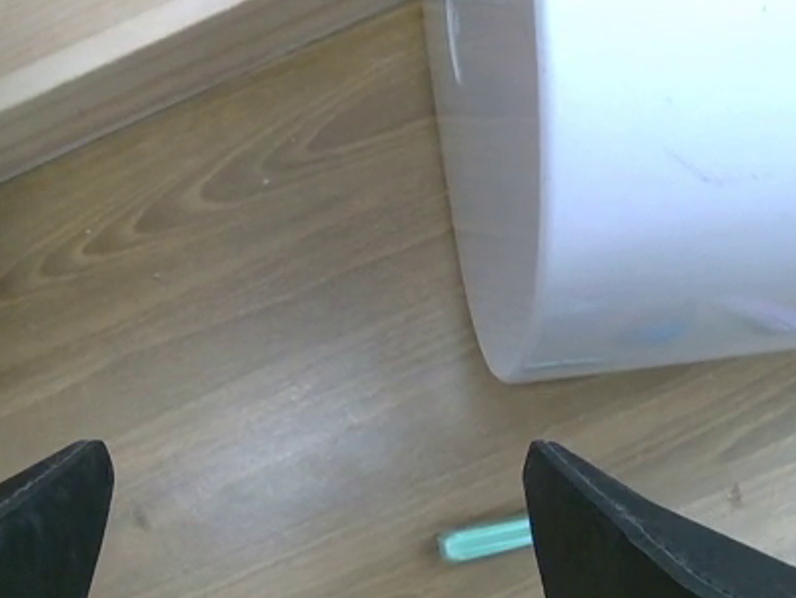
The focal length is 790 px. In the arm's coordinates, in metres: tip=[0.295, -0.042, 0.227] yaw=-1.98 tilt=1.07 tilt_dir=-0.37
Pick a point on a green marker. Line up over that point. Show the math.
Green marker: at (486, 540)
Going straight down, the gripper lands at: (367, 490)
Offset right in the picture: about 0.051 m
Offset up in the picture: about -0.022 m
Picture right, in the arm's axes = (cos(yaw), sin(yaw)) = (cos(-1.98), sin(-1.98)) = (-0.398, -0.917)
Picture up, in the arm's axes = (-sin(yaw), cos(yaw)) = (0.917, -0.398)
Move = offset right * picture right + offset up * picture up = 0.051 * (-0.398, -0.917) + (-0.022) * (0.917, -0.398) = (-0.040, -0.038) m
Target = tip + move = (0.295, -0.042) + (-0.040, -0.038) = (0.255, -0.080) m
Length of the move = sqrt((-0.040)^2 + (-0.038)^2) = 0.055 m
Already lined up (within 0.02 m)? 0.055 >= 0.02, so no
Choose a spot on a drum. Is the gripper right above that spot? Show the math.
Drum: at (704, 109)
Going straight down, the gripper lands at: (367, 490)
Offset right in the picture: about 0.073 m
Offset up in the picture: about 0.061 m
Picture right, in the arm's axes = (cos(yaw), sin(yaw)) = (cos(-1.98), sin(-1.98)) = (-0.398, -0.917)
Picture up, in the arm's axes = (-sin(yaw), cos(yaw)) = (0.917, -0.398)
Move = offset right * picture right + offset up * picture up = 0.073 * (-0.398, -0.917) + 0.061 * (0.917, -0.398) = (0.027, -0.091) m
Target = tip + move = (0.295, -0.042) + (0.027, -0.091) = (0.322, -0.133) m
Length of the move = sqrt(0.027^2 + (-0.091)^2) = 0.095 m
Lined up (within 0.02 m)? 0.095 >= 0.02, so no
